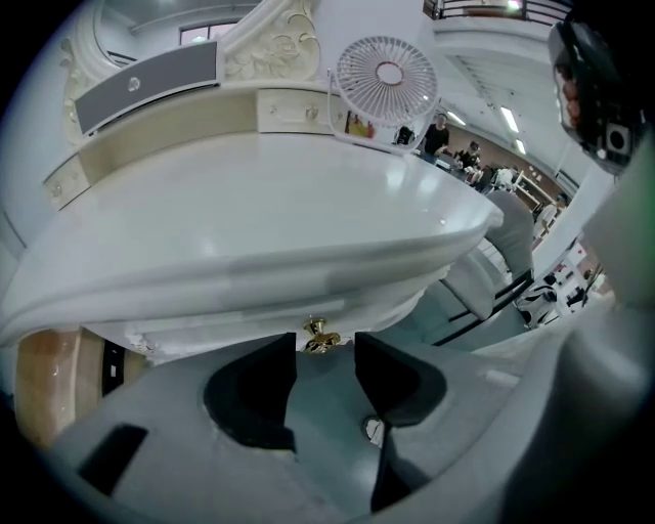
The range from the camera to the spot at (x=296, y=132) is 0.235m.
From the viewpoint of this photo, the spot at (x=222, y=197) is 0.072m away.
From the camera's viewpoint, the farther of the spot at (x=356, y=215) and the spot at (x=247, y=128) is the spot at (x=247, y=128).
